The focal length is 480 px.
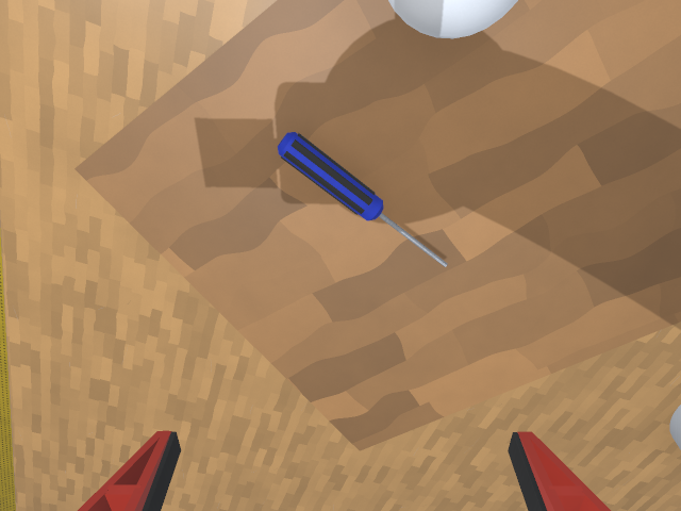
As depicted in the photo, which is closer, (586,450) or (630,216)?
(630,216)

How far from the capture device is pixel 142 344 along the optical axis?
0.37 metres

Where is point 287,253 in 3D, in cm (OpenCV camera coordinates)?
(-3.6, -0.1, 32.2)

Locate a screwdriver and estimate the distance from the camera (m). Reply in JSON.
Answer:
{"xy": [338, 182], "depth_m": 0.276}

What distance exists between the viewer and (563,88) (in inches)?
10.22

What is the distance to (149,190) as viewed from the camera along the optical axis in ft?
0.99

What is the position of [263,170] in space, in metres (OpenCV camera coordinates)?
(-0.047, -0.052, 0.292)

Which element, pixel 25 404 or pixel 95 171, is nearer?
pixel 95 171

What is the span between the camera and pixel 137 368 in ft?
1.27

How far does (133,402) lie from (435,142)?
32.8 cm

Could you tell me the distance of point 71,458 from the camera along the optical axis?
45.1 centimetres

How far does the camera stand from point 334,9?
0.801ft

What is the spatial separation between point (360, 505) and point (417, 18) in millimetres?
439

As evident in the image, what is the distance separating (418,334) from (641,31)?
0.23m

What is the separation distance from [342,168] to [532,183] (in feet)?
0.38

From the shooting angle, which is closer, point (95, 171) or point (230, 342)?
point (95, 171)

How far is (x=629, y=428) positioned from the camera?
1.302 ft

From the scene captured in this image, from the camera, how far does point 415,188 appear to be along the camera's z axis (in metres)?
0.29
